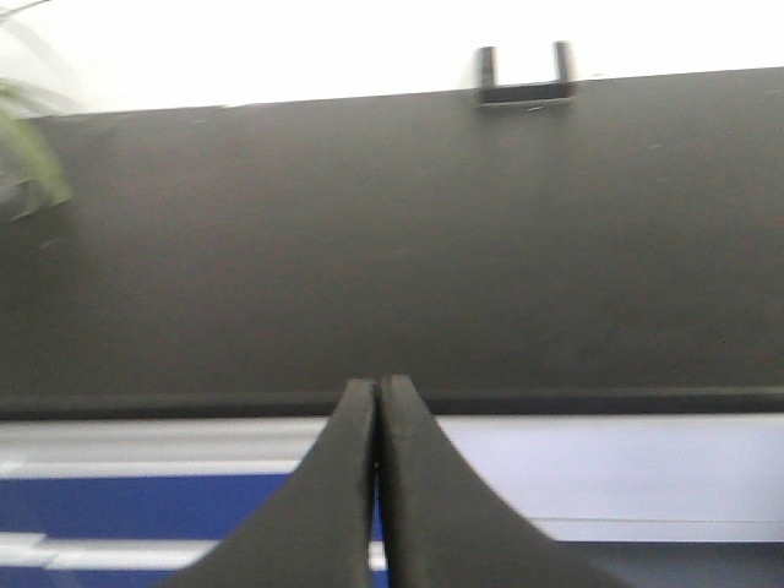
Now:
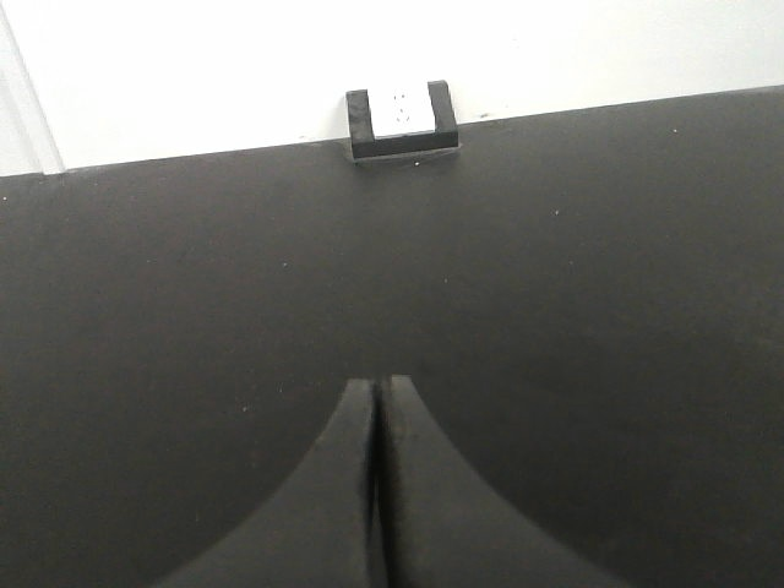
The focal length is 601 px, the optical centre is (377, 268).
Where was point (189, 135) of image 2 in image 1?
[341, 81]
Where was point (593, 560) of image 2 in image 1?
[657, 338]
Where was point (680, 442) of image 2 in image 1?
[733, 285]
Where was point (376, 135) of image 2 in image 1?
[502, 84]
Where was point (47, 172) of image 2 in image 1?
[225, 105]
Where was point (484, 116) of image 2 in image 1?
[596, 76]
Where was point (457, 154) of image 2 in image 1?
[568, 104]
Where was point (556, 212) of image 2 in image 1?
[654, 146]
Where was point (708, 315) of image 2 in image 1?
[773, 215]
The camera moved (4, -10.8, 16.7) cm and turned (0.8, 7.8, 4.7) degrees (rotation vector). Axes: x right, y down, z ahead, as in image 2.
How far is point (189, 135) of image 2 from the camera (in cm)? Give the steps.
Match in image 1: (341, 81)
Lens distortion: small
Corrected for the turn = (341, 81) rotated by (-0.8, -7.8, -4.7) degrees = (243, 94)
Shift in x = 243 - 189 = 54 px
Pixels from centre = 243 - 377 = -134 px
Depth = (focal length · move right - pixels from centre · move ahead) / shift = (601 · 4 - (-134) · 16.7) / 54 = (2404 - (-2237.8)) / 54 = 4641.8 / 54 = 86.0 cm
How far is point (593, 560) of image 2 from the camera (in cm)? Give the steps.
Match in image 1: (657, 338)
Lens distortion: small
Corrected for the turn = (657, 338) rotated by (-0.8, -7.8, -4.7) degrees = (568, 324)
Shift in y = 324 - 560 = -236 px
Pixels from centre = 324 - 268 = 56 px
Depth = (focal length · move down - pixels from centre · move ahead) / shift = (601 · (-10.8) - 56 · 16.7) / (-236) = (-6490.8 - 935.2) / (-236) = -7426 / (-236) = 31.5 cm
